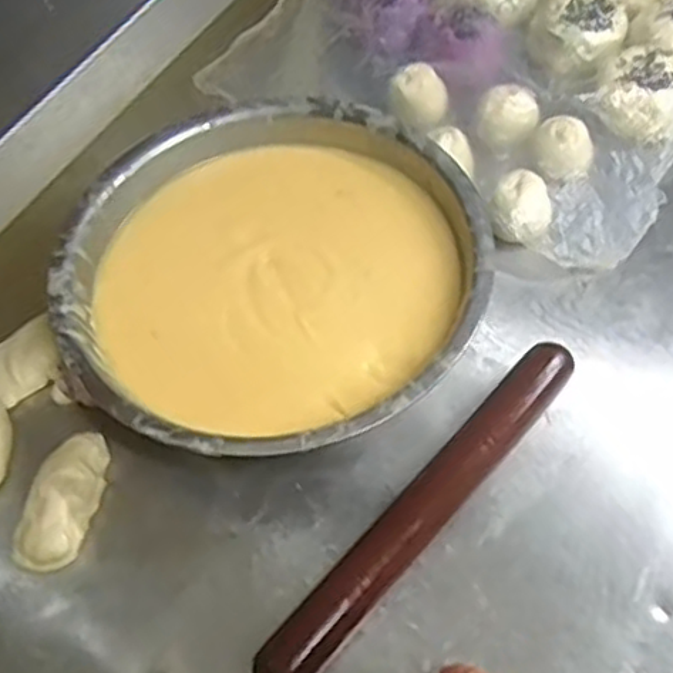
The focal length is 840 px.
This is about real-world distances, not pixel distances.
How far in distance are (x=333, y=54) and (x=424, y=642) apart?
55.1cm

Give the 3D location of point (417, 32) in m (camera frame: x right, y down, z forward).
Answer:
(0.081, -0.300, 0.855)

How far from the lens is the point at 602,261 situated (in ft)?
2.304

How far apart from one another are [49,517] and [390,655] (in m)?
0.262

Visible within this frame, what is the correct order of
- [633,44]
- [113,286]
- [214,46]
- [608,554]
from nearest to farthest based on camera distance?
[608,554]
[113,286]
[633,44]
[214,46]

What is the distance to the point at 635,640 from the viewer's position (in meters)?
0.539

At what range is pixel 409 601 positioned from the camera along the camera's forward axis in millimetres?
572

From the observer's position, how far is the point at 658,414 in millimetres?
643

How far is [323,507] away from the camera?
61.8 centimetres

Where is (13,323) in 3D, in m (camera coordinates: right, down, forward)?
(-0.296, -0.011, 0.797)

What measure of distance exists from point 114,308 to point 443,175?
0.274 m

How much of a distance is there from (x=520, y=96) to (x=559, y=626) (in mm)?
465

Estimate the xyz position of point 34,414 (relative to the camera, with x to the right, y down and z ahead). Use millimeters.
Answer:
(-238, 63, 678)

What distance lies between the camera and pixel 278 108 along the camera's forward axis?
2.360ft

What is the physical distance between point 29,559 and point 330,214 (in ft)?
1.135

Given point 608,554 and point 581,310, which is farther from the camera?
point 581,310

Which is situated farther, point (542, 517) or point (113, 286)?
point (113, 286)

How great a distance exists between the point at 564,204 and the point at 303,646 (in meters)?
0.416

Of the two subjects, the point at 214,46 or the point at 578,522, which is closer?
the point at 578,522

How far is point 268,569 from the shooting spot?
59.6 cm

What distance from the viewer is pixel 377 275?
2.135 ft

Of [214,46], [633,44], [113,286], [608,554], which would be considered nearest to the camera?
[608,554]

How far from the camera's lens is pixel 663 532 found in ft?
1.893
